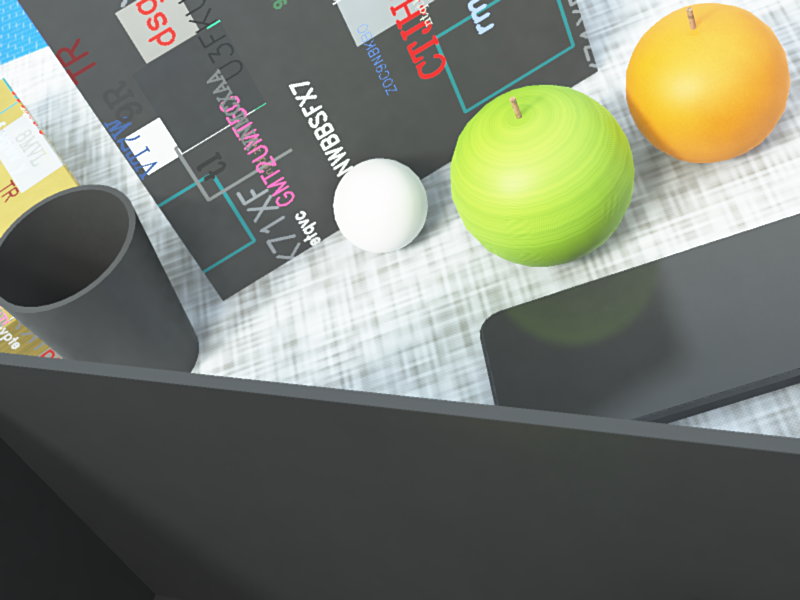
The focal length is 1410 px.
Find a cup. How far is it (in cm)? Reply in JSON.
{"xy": [112, 305], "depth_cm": 58.8}
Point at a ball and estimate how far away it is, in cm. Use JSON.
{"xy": [380, 205], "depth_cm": 62.1}
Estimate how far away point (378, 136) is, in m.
0.65
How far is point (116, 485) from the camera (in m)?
0.49
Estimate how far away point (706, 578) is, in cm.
39.3
